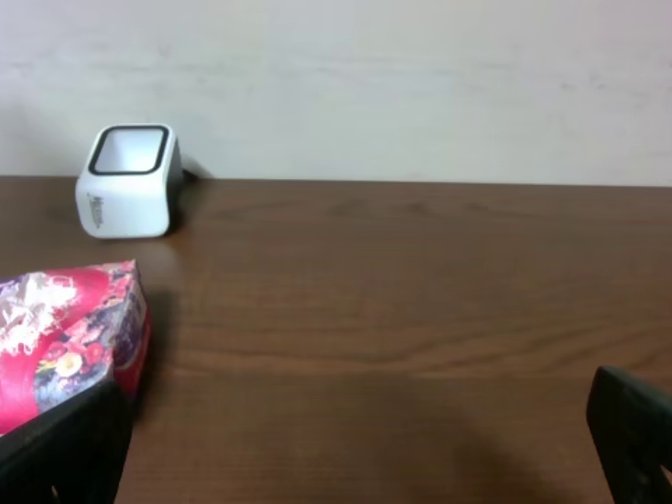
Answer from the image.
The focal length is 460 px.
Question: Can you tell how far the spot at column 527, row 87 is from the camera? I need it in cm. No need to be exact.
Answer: Roughly 53 cm from the viewpoint.

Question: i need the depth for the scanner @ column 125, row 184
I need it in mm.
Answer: It's about 440 mm away.

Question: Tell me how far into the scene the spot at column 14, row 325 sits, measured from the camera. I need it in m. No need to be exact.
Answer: Around 0.27 m.

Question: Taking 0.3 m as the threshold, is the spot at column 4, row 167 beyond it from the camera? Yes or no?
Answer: Yes.

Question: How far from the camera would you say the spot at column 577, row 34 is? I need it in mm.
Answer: Roughly 502 mm.

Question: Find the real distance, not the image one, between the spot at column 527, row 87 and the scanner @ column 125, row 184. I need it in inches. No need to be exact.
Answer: About 18 in.

